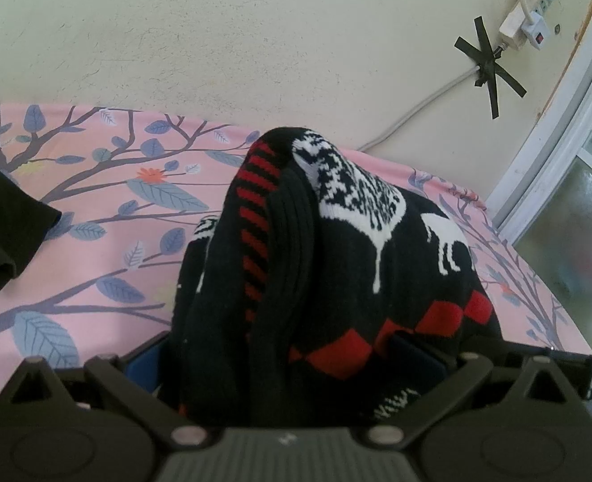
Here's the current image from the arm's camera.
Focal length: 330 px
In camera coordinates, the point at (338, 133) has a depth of 0.46 m.
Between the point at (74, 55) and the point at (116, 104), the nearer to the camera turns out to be the point at (74, 55).
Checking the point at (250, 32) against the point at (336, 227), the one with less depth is the point at (336, 227).
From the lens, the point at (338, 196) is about 0.11 m away.
